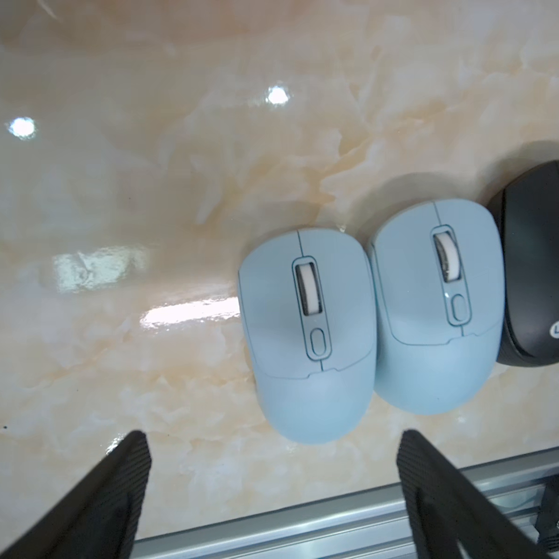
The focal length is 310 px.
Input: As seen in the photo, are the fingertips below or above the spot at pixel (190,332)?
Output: In the photo, the fingertips are below the spot at pixel (190,332).
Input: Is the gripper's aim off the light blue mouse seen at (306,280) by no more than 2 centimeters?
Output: no
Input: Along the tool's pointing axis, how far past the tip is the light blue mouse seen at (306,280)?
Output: The light blue mouse seen at (306,280) is 5.0 centimeters ahead.
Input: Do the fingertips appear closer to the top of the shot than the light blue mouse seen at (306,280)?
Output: No.
